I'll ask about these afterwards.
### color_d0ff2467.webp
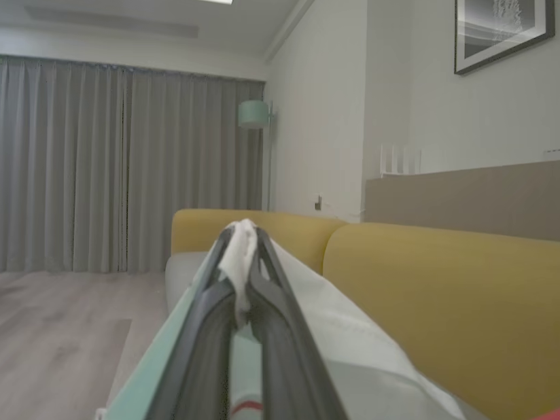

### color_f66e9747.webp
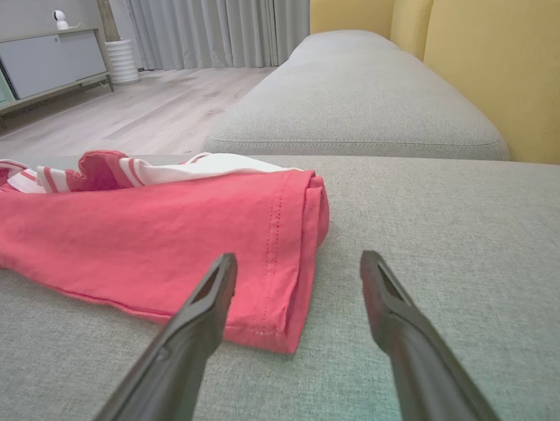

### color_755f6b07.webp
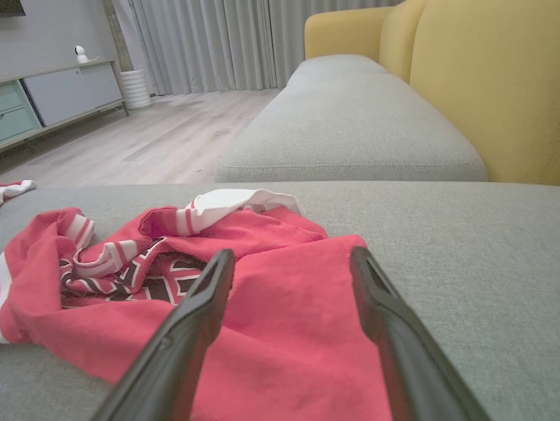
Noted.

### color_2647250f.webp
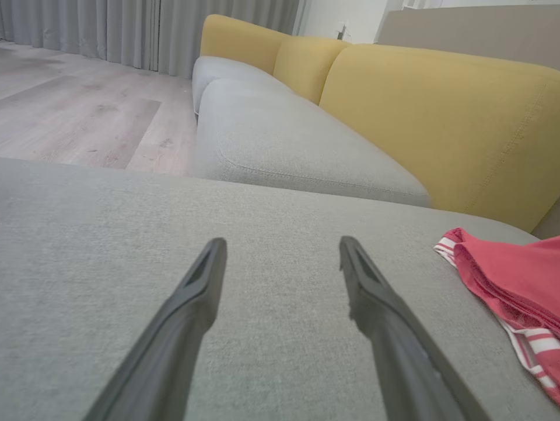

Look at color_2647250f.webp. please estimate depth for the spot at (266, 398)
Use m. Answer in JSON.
{"result_m": 0.14}
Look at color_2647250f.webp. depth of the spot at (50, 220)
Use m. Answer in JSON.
{"result_m": 0.22}
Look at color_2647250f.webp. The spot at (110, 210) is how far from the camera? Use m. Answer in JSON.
{"result_m": 0.25}
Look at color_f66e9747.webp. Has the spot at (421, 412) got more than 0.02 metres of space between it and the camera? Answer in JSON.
{"result": true}
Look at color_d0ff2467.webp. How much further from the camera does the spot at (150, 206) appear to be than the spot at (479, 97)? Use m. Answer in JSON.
{"result_m": 1.79}
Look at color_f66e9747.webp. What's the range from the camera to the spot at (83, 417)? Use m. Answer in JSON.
{"result_m": 0.13}
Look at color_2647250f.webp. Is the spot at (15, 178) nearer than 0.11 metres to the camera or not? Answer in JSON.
{"result": false}
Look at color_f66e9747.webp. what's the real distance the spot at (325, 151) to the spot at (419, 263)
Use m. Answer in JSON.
{"result_m": 0.37}
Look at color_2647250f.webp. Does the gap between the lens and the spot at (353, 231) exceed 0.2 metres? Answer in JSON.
{"result": true}
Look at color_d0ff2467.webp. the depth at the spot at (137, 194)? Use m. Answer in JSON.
{"result_m": 3.24}
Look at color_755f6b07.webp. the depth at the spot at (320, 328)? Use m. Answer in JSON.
{"result_m": 0.17}
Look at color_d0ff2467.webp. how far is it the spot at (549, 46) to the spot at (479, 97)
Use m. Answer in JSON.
{"result_m": 0.30}
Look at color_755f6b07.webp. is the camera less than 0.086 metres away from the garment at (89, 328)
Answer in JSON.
{"result": false}
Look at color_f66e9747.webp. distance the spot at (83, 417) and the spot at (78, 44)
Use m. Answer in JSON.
{"result_m": 3.02}
